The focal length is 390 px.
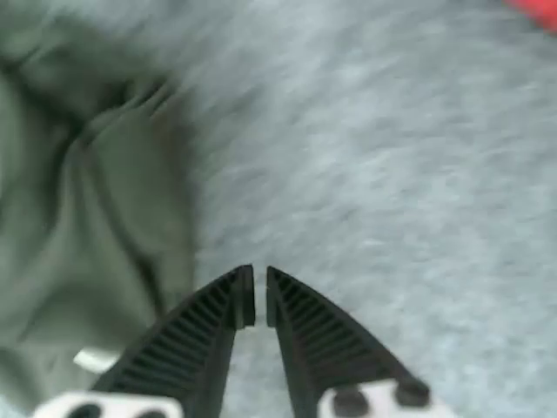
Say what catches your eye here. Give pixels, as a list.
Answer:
- olive shirt [78,218]

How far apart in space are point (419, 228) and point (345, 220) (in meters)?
0.031

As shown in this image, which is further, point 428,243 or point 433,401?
point 428,243

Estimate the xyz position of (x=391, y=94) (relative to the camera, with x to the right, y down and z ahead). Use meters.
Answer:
(0.045, -0.045, 0.155)

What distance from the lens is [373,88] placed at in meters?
0.155

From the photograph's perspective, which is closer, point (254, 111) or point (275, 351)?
point (254, 111)

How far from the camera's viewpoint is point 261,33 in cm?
15.5

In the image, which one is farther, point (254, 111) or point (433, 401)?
point (254, 111)

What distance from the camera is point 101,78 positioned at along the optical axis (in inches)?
6.51

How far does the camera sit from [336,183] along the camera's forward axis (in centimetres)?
16.4

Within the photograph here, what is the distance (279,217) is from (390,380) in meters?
0.097

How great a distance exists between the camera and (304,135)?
161 mm

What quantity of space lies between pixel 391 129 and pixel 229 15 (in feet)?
0.256

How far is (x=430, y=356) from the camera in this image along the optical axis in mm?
175

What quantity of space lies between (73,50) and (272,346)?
0.155 metres

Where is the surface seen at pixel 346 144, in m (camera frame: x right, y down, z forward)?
(0.028, -0.027, 0.160)

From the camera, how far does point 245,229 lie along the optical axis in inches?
6.80

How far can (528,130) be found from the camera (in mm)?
152
